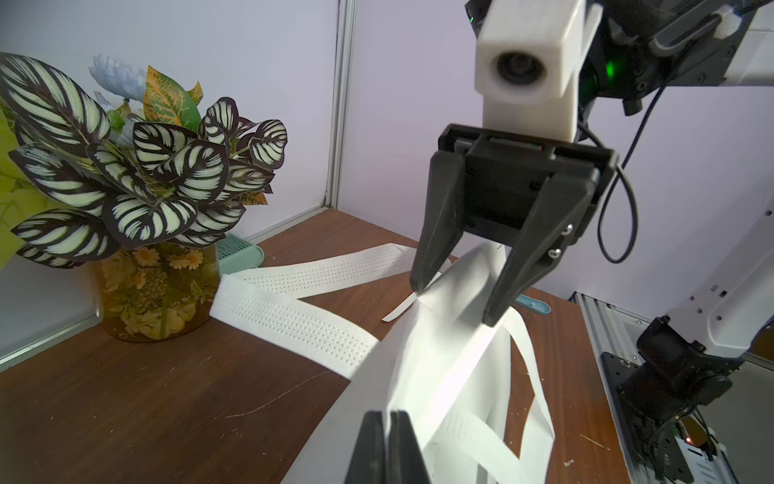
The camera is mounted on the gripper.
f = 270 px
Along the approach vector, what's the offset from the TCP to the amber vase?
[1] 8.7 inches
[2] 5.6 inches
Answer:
1
